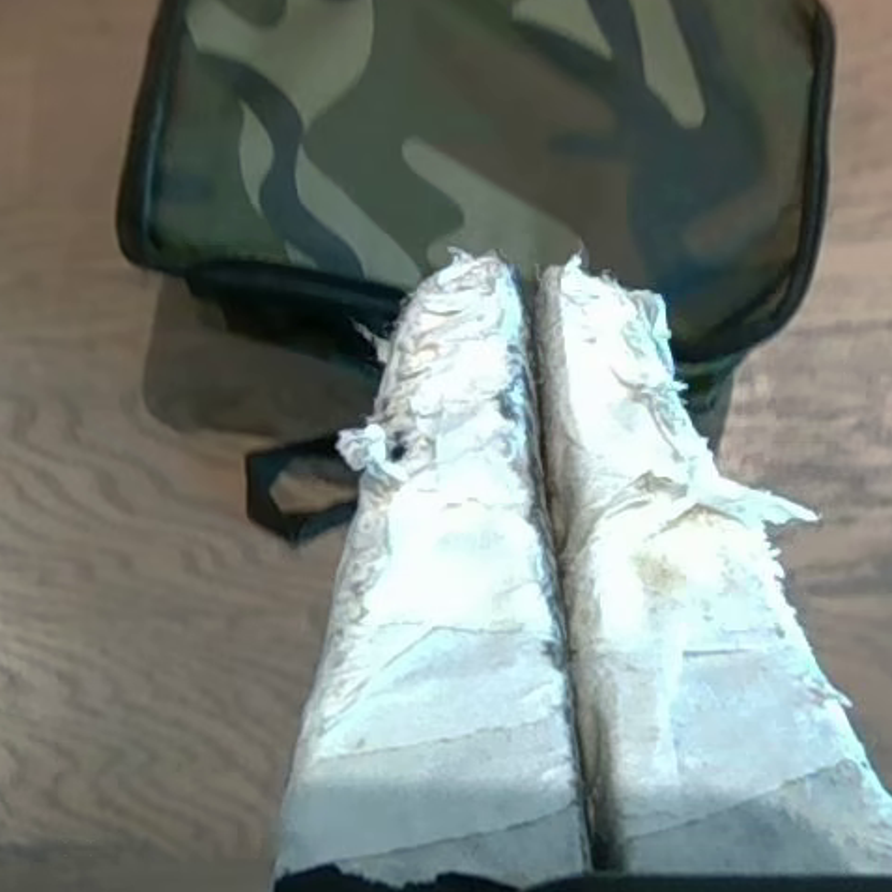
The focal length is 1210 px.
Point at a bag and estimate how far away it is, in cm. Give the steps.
Location: (429, 94)
Endpoints: (145, 82), (821, 215)
Size in pixels = √((821 - 145)² + (215 - 82)²) = 689 px
True size ≈ 30.9 cm
Depth = focal length × true size / size in pixels = 1210 × 30.9 / 689 = 54.3 cm
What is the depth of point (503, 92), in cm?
55.2
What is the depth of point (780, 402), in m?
0.679
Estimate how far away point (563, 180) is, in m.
0.544
